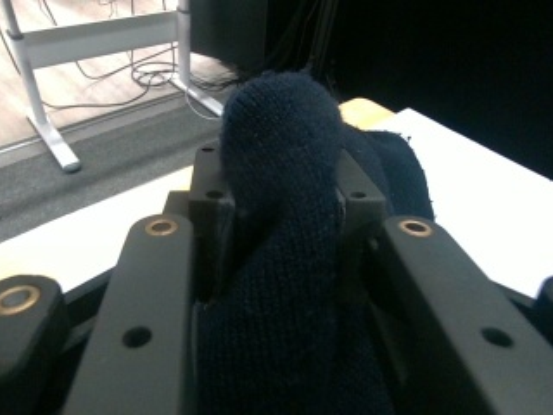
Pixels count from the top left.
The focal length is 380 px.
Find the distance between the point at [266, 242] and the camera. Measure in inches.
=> Approximately 3.4 in.
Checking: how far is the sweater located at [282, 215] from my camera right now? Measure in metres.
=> Approximately 0.087 m.
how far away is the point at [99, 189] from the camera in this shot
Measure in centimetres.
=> Approximately 133.7 cm.
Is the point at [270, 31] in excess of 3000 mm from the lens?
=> No.
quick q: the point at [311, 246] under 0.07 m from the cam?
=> No.
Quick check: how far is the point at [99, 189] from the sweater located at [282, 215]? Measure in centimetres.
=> Approximately 141.6 cm.
